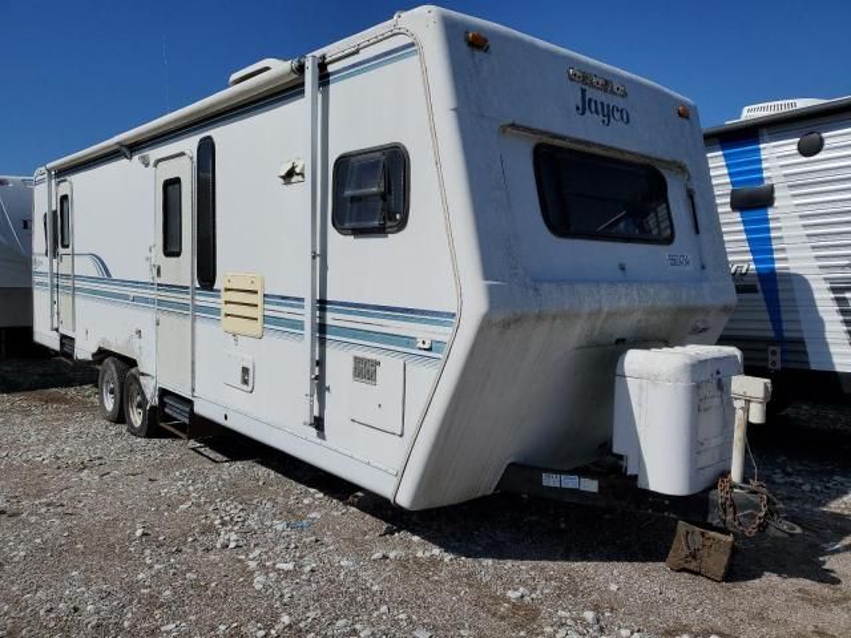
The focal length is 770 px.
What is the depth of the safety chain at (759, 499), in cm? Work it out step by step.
Endpoints: (749, 482), (749, 537)
Real span ≈ 28.2 cm
Span in the image = 537 - 482 = 55 px
Distance = focal length · real span / span in the image = 770 · 28.2 / 55 = 394.8 cm
